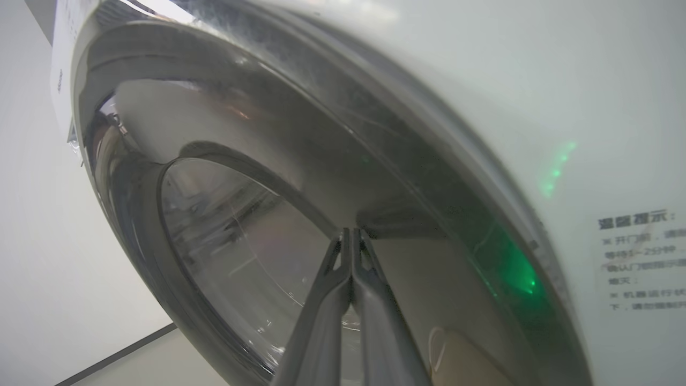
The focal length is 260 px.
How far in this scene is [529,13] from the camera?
0.239 feet

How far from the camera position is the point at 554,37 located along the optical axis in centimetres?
7.2

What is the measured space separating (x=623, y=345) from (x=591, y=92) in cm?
9.6

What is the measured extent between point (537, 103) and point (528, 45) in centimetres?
1.8

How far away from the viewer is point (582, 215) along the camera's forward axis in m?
0.087

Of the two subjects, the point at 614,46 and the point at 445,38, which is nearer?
the point at 614,46

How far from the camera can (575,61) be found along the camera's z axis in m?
0.072

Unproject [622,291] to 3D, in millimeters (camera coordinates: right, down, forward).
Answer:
(98, 35, 87)

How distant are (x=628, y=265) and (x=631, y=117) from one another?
0.050 metres

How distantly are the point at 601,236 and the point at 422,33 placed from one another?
0.092 metres

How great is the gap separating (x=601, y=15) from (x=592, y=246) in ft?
0.235

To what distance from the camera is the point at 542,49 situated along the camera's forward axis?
75 mm

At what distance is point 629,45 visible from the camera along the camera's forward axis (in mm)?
65

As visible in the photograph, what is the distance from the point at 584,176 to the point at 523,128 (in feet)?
0.079

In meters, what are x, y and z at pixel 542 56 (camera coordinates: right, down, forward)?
(0.059, -0.040, 0.076)

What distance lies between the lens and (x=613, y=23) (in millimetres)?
65

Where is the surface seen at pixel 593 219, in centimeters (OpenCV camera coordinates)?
(8.4, 0.9, 8.5)

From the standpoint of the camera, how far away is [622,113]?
7.1cm

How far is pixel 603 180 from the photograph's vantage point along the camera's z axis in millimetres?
80
